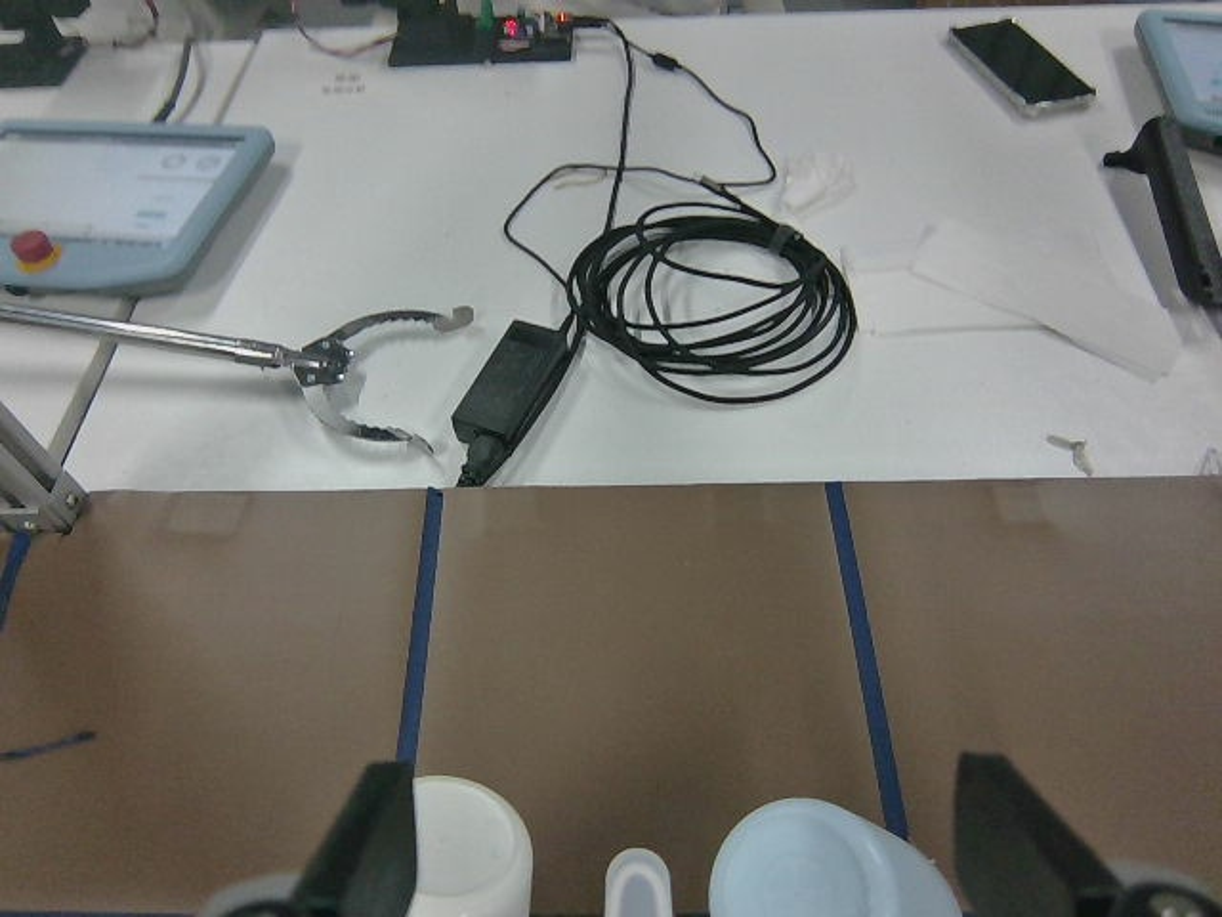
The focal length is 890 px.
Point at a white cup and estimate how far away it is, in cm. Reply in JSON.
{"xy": [799, 858], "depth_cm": 27.6}
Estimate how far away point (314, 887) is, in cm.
11.0
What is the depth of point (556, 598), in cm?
48.9
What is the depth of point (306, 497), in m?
0.533
